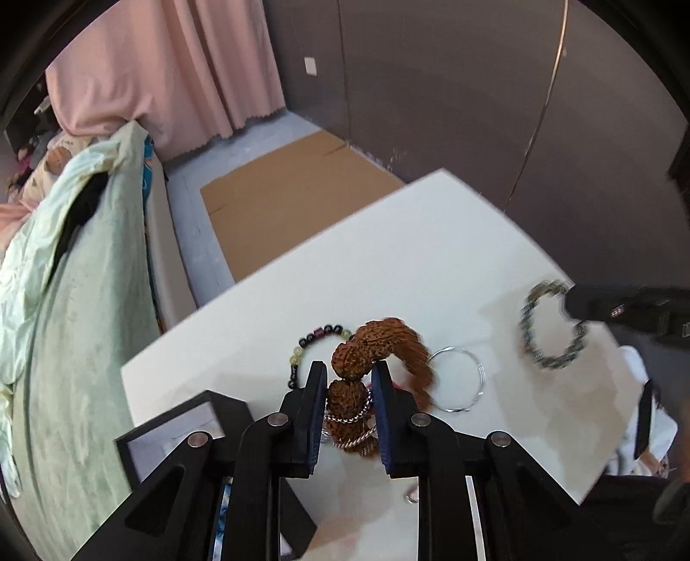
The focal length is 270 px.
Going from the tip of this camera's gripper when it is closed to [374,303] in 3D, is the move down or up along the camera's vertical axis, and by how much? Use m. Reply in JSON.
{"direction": "up", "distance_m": 0.032}

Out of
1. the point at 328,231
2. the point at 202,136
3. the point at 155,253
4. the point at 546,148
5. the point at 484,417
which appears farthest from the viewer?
the point at 202,136

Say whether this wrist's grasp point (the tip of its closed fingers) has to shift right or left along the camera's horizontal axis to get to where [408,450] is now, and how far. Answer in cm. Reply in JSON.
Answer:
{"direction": "right", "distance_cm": 1.8}

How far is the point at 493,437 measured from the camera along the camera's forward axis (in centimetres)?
6.4

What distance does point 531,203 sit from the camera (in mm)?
486

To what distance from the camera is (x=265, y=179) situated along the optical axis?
978 mm

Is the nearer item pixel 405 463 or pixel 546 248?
pixel 405 463

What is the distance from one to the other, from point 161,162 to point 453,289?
1547 millimetres

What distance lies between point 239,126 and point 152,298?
122.3 cm

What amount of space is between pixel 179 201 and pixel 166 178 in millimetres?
332

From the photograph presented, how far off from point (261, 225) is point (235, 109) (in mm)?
834

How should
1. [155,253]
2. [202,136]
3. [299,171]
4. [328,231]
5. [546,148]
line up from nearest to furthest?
[328,231]
[546,148]
[155,253]
[299,171]
[202,136]

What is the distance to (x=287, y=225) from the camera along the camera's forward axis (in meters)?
0.84

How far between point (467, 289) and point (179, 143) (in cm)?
152.6

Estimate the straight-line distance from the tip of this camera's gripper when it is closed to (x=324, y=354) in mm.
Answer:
69

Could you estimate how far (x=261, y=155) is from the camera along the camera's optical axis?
107.7 cm

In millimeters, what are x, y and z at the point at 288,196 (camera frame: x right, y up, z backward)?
(-214, 377, -907)

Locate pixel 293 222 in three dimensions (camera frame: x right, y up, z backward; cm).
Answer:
(-18.0, 25.6, -84.6)

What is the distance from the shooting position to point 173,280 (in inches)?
20.86

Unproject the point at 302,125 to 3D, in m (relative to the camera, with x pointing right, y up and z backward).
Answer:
(-0.235, 0.926, -1.178)

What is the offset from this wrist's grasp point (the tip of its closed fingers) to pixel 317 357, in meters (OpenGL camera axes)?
(-0.022, -0.008, -0.065)

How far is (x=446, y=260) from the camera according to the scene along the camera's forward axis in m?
0.22

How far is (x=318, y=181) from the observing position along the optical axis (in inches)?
36.72

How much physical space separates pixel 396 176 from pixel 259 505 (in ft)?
3.35

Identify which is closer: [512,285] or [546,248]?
[512,285]

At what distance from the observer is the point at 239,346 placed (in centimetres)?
20.5

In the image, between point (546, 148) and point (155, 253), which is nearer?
point (546, 148)
